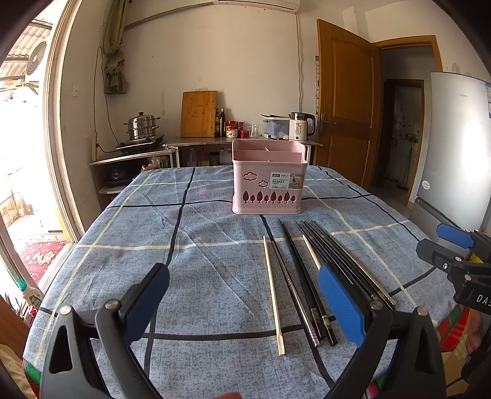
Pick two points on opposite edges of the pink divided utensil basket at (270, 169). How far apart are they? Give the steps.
Actual span ≈ 13.7 cm
Edges: (233, 176), (304, 176)
Apparent span = 304 - 233 = 71 px
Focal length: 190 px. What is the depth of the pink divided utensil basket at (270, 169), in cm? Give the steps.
Depth = focal length × actual span / apparent span = 190 × 13.7 / 71 = 36.7 cm
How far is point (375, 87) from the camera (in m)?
1.213
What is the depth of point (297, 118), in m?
1.256
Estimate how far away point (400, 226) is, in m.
0.322
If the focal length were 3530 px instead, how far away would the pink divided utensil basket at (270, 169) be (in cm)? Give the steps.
Depth = focal length × actual span / apparent span = 3530 × 13.7 / 71 = 681.1 cm
